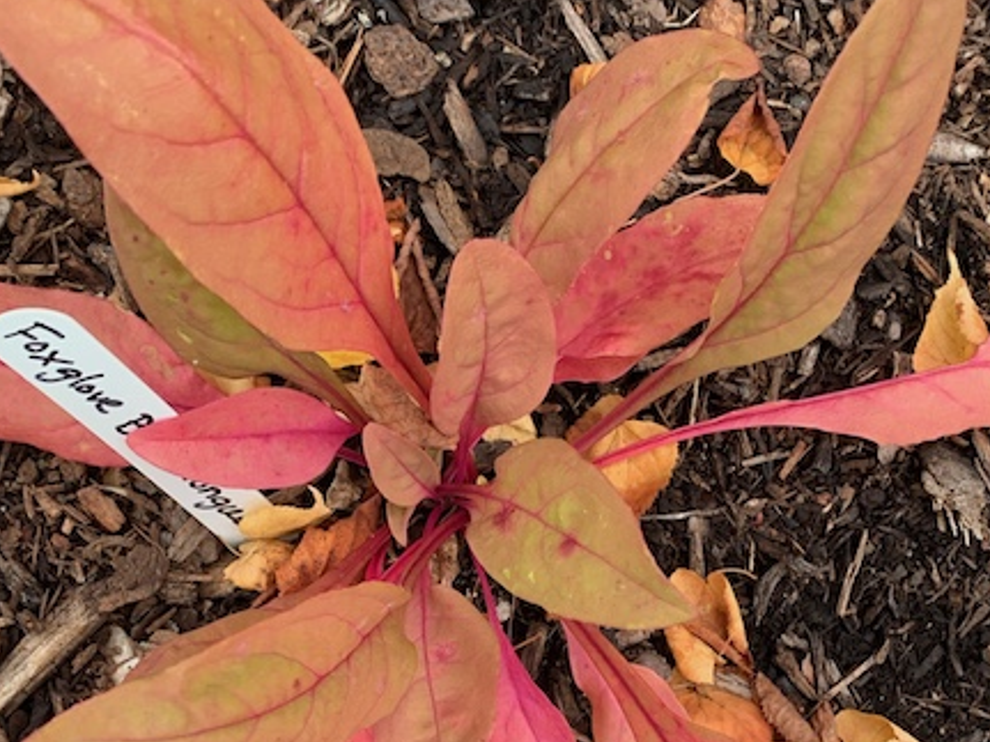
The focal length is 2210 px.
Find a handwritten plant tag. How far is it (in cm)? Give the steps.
Location: (109, 405)
Endpoints: (5, 313), (242, 536)
Size in the image = √((242 − 5)² + (536 − 313)²) = 325 px
True size ≈ 8.0 cm
Distance = focal length × true size ÷ size in the image = 2210 × 8.0 ÷ 325 = 54.4 cm
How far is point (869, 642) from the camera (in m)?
0.66
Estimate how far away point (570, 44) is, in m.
0.65
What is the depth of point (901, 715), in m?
0.65
